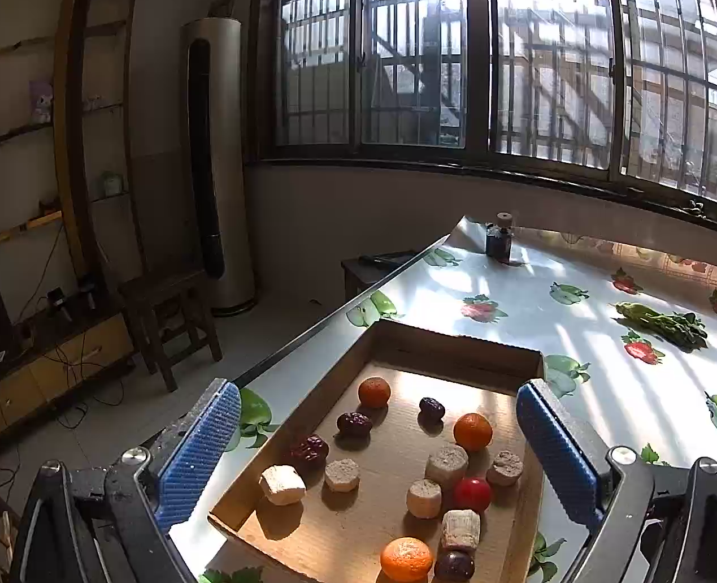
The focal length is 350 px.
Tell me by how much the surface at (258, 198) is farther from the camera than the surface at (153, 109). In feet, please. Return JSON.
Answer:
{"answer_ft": 1.8}
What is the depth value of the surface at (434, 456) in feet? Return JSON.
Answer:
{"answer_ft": 0.8}
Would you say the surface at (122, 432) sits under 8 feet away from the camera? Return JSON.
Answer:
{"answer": true}
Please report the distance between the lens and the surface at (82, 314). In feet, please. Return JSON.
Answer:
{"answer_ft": 4.0}
